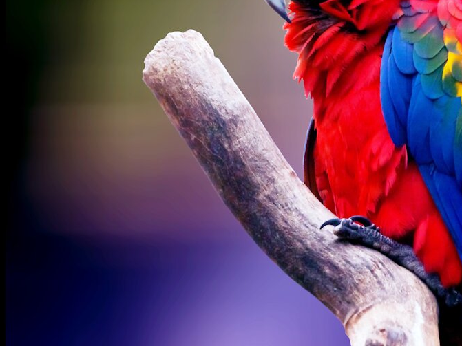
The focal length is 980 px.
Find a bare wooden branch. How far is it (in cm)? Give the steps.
Pixel: (283, 201)
Edges: (151, 51), (407, 344)
Apparent size = sqrt((407 - 151)**2 + (344 - 51)**2) = 389 px
Real size ~ 26.0 cm
Depth = focal length * real size / apparent size = 980 * 26.0 / 389 = 65.5 cm
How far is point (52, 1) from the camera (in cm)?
78.4
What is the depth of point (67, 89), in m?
0.782
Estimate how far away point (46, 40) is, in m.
0.782
